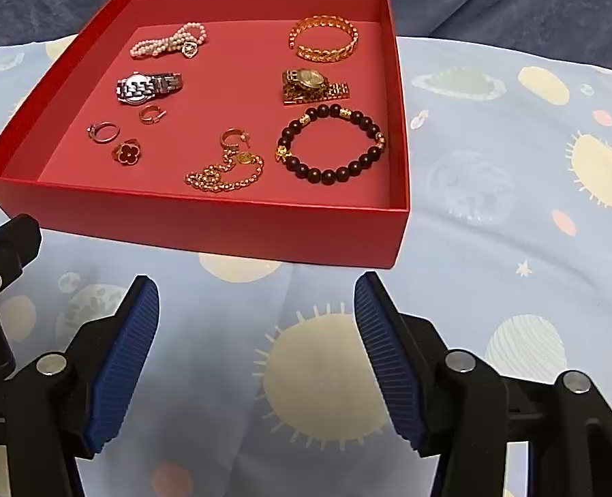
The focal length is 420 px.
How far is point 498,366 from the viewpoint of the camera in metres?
0.183

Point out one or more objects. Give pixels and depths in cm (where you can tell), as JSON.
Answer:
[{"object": "red tray", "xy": [200, 223], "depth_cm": 19.2}, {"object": "dark bead bracelet", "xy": [330, 151]}]

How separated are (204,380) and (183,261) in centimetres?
6.6

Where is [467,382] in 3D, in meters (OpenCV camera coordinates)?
(0.033, 0.028, 0.079)

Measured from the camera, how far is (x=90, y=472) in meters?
0.158

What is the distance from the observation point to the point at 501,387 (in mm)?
76

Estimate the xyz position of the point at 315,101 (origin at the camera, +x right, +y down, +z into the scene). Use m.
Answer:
(0.007, -0.100, 0.274)

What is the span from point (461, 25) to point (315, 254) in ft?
2.123

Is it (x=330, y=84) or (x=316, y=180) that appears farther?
(x=330, y=84)

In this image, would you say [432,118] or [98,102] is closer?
[432,118]

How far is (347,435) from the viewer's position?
0.562 ft

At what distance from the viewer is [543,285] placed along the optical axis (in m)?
0.201

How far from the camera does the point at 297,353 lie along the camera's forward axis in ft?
0.628

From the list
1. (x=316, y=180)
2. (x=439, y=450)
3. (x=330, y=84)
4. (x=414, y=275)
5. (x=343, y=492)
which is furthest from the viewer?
(x=330, y=84)

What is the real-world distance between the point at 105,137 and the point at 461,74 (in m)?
0.271

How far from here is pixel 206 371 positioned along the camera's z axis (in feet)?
0.613

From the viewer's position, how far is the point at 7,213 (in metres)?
0.219

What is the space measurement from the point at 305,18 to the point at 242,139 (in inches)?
5.62
